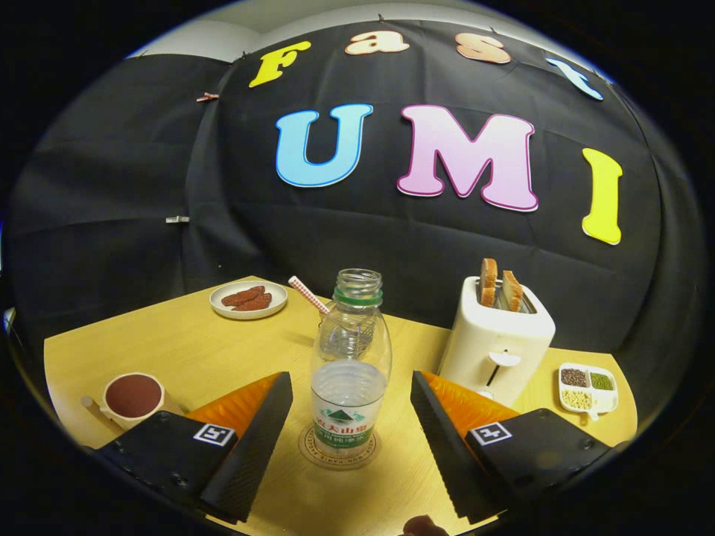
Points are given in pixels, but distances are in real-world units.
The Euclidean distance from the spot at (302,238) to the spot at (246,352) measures 439 millimeters.
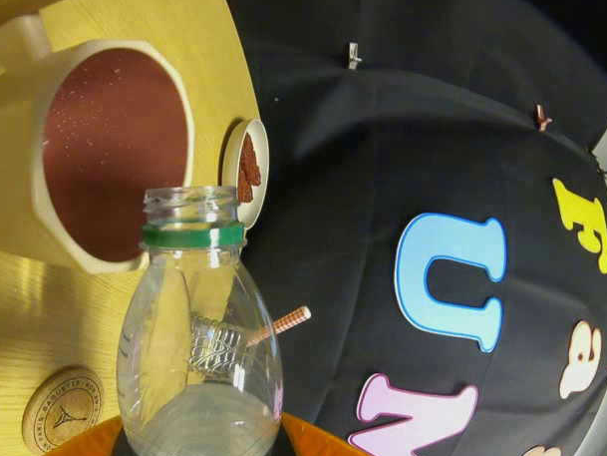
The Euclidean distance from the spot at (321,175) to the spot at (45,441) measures 785 millimeters.
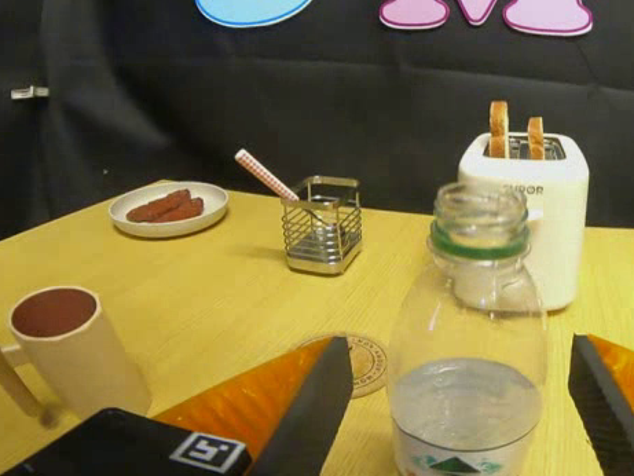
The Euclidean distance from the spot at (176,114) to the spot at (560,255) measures 820 millimeters.
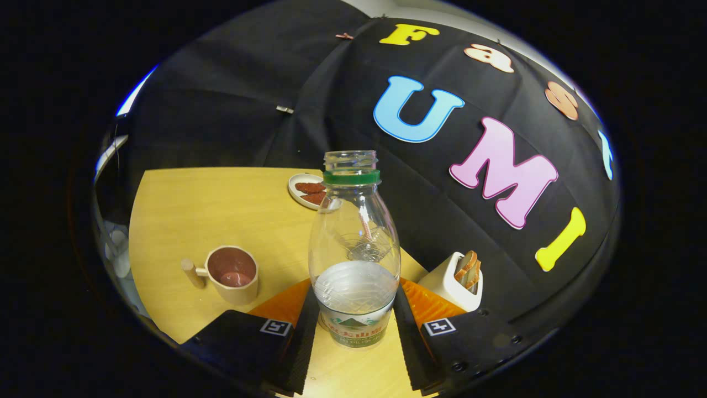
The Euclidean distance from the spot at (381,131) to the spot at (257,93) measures 744 millimeters.
